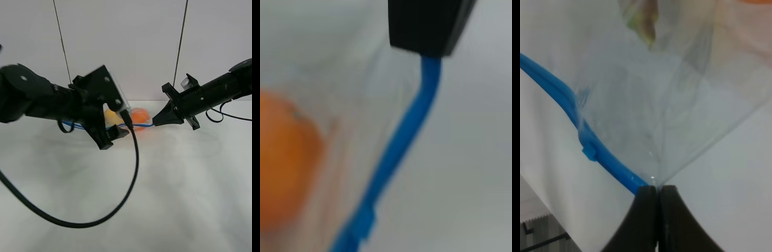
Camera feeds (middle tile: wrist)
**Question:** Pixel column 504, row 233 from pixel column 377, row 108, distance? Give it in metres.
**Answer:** Roughly 0.112 m in a straight line.

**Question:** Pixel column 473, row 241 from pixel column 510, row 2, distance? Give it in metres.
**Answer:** Roughly 0.166 m in a straight line.

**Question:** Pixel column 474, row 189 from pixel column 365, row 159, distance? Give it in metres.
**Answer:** Roughly 0.070 m in a straight line.

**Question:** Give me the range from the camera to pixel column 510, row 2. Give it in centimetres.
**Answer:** 40.8 cm or so.

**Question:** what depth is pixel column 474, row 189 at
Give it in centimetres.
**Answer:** Roughly 35.2 cm from the viewpoint.

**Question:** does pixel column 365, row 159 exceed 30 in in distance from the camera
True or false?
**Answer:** False

